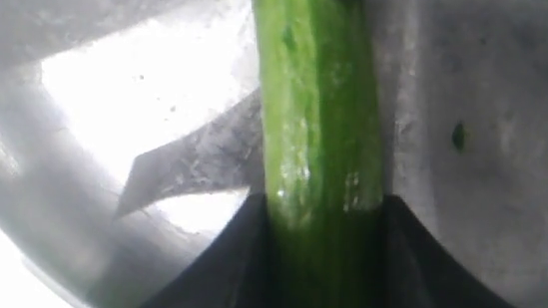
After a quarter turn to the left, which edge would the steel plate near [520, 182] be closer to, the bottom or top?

top

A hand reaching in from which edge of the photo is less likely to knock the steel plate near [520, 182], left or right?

left

